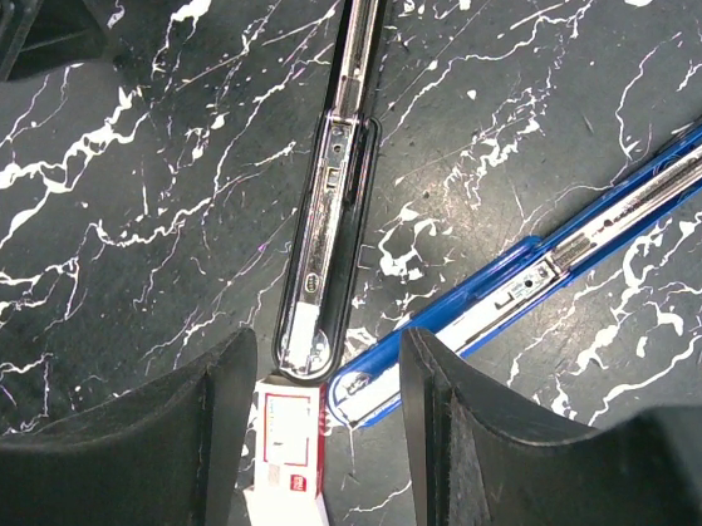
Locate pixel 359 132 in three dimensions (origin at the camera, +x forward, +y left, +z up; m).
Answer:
(0.258, -0.005, 0.067)

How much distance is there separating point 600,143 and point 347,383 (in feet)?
0.63

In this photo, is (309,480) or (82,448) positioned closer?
(82,448)

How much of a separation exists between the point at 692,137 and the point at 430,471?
23.3 centimetres

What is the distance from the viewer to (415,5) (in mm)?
276

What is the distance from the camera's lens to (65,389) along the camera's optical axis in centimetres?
32.1

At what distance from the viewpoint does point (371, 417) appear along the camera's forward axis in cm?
27.7

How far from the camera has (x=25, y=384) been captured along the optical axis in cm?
32.6

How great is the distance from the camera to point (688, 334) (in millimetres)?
261

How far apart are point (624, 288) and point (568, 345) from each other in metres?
0.04

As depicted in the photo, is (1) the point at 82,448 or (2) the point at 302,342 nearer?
(1) the point at 82,448

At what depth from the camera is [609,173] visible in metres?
0.26

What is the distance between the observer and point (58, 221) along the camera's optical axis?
0.32m

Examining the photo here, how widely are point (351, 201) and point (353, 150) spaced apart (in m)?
0.03

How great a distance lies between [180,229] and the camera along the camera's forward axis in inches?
11.94

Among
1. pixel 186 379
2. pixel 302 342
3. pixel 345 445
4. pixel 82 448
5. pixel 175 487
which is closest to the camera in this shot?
pixel 82 448

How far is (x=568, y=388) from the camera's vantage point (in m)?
0.27

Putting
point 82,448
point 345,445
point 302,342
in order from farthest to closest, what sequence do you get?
point 345,445 → point 302,342 → point 82,448

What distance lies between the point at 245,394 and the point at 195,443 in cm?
4.4

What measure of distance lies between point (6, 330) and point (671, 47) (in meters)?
0.43

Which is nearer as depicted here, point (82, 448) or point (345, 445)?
point (82, 448)

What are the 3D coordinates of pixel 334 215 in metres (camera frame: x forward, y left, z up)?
(0.262, 0.009, 0.025)

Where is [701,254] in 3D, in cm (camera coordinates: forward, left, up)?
(25.9, -18.6, 0.5)
